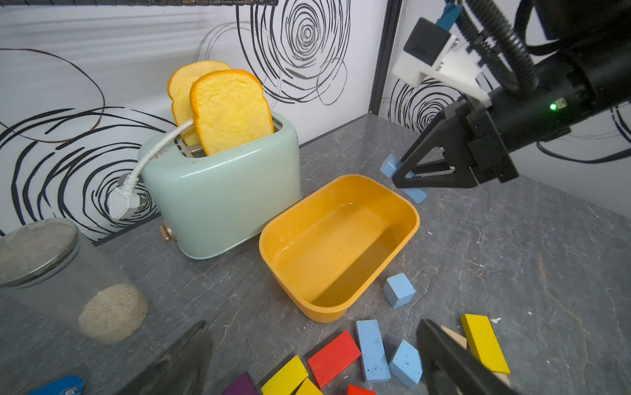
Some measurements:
What would you say the width of the light-blue cube located at x=399, y=291 is, in millimeters? Answer in JSON. -> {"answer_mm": 39}
What's the depth of the blue brick located at x=406, y=368 in this frame, in millimeters? Answer in JSON. -> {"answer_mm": 245}
Guess how far the light-blue cube located at x=399, y=291 is from the lens. I need it in millimeters. Answer in JSON. -> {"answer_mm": 306}
the depth at the glossy yellow plastic tub, in millimeters? Answer in JSON. -> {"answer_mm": 389}
